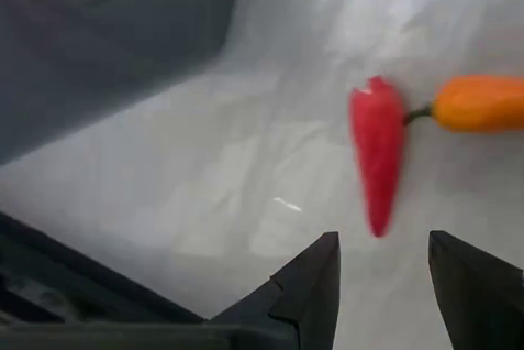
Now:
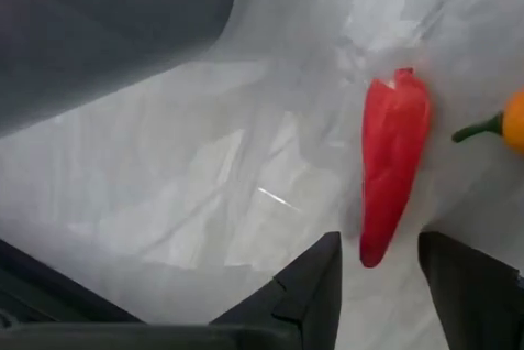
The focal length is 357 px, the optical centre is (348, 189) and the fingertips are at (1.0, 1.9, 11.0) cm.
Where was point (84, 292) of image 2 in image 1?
[118, 277]
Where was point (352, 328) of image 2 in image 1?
[357, 304]
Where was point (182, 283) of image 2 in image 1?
[208, 269]
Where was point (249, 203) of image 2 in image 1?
[266, 198]
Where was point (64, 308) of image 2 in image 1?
[106, 291]
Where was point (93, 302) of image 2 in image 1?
[127, 286]
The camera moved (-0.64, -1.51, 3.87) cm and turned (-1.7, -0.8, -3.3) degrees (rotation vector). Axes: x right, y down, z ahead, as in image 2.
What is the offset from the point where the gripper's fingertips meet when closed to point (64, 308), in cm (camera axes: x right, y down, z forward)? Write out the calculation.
Match in image 1: (106, 291)
Lens distortion: small
With the camera's turn undone = (106, 291) rotated by (1.7, 0.8, 3.3) degrees = (110, 265)
Shift in x = 110 - 64 = 46 px
Pixels from centre = 110 - 348 = -238 px
Depth = (focal length * move right - pixels from centre * move ahead) / shift = (357 * (-0.64) - (-238) * 3.87) / 46 = (-228.48 - (-921.06)) / 46 = 692.58 / 46 = 15.1 cm
Right of the camera: about -12.2 cm
Down from the camera: about 5.1 cm
From the fingertips = (right, down, depth) - fingertips = (-12.2, 5.1, 15.1) - (1.0, 1.9, 11.0) = (-13.2, 3.2, 4.1) cm
Between the fingers? no
